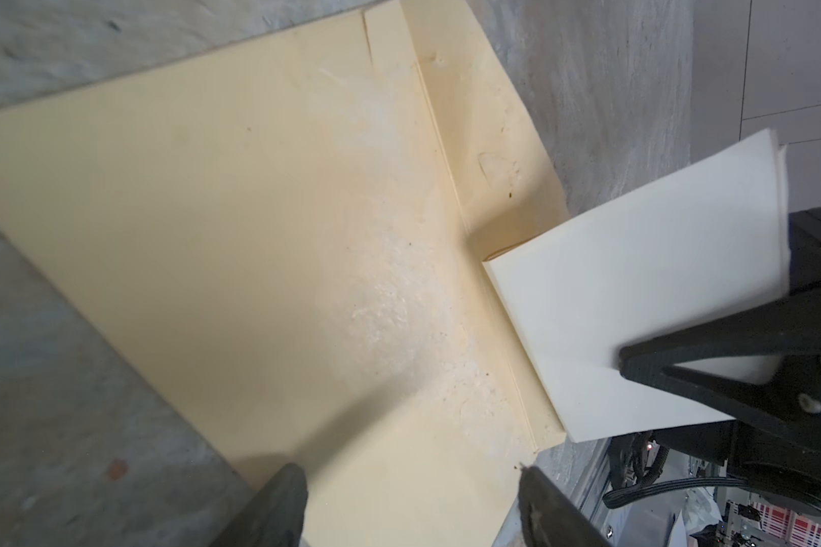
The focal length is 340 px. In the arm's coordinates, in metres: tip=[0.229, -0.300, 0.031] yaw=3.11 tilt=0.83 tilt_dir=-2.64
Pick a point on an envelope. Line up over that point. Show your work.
Envelope: at (259, 226)
Going straight down, the gripper lands at: (359, 448)
Offset right in the picture ~ -0.030 m
Offset up in the picture ~ 0.065 m
Picture right, in the arm's axes = (cos(yaw), sin(yaw)) = (cos(3.11), sin(3.11)) = (-1.000, 0.032)
Picture up, in the arm's axes = (-sin(yaw), cos(yaw)) = (-0.032, -1.000)
Move = offset right * picture right + offset up * picture up = -0.030 * (-1.000, 0.032) + 0.065 * (-0.032, -1.000) = (0.028, -0.066) m
Target = tip + move = (0.229, -0.300) + (0.028, -0.066) = (0.257, -0.366) m
Distance to move = sqrt(0.028**2 + (-0.066)**2) = 0.072 m
Already lined up (within 0.02 m)? 0.072 >= 0.02, so no
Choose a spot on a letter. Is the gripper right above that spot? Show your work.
Letter: at (628, 288)
Going straight down, the gripper lands at: (359, 448)
Offset right in the picture ~ 0.098 m
Offset up in the picture ~ 0.045 m
Picture right, in the arm's axes = (cos(yaw), sin(yaw)) = (cos(3.11), sin(3.11)) = (-1.000, 0.032)
Picture up, in the arm's axes = (-sin(yaw), cos(yaw)) = (-0.032, -1.000)
Move = offset right * picture right + offset up * picture up = 0.098 * (-1.000, 0.032) + 0.045 * (-0.032, -1.000) = (-0.099, -0.042) m
Target = tip + move = (0.229, -0.300) + (-0.099, -0.042) = (0.130, -0.342) m
Distance to move = sqrt((-0.099)**2 + (-0.042)**2) = 0.108 m
Lined up (within 0.02 m)? 0.108 >= 0.02, so no
